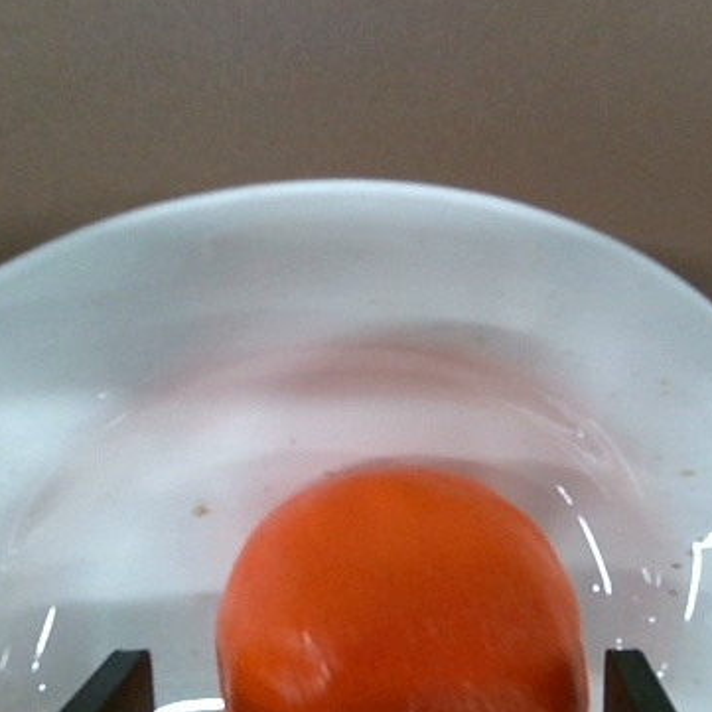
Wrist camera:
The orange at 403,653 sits 0.038m from the gripper's fingertips.
